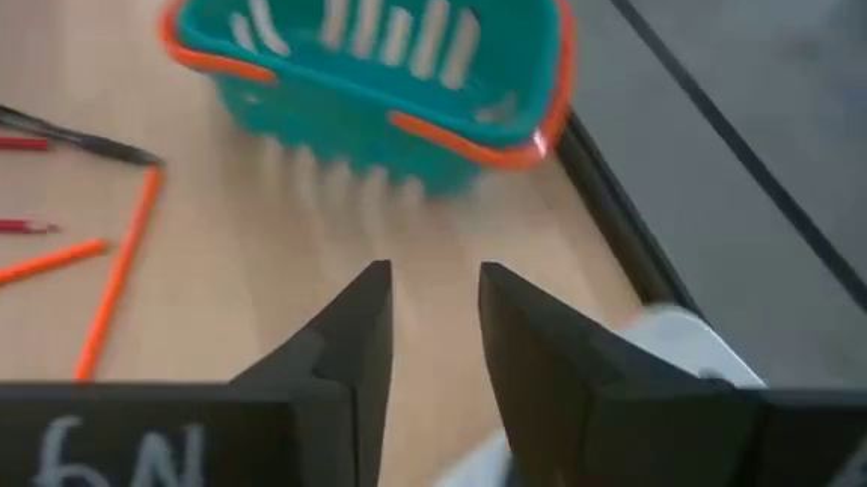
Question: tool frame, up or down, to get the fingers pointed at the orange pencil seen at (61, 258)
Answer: down

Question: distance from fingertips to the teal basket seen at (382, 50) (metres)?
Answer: 0.326

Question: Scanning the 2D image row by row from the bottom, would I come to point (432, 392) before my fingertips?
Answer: Yes

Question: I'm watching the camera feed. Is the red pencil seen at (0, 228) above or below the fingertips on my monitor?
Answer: Above

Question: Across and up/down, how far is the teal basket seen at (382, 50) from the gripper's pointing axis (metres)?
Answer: left by 0.014; up by 0.039

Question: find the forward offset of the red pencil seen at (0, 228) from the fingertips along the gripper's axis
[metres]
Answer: 0.178

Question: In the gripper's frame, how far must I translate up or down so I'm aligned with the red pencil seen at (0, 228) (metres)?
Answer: down by 0.057

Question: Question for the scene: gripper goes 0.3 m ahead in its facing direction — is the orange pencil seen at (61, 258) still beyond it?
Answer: No

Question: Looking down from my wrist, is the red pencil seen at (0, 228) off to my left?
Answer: Yes

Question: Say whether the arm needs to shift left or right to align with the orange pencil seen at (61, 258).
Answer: left

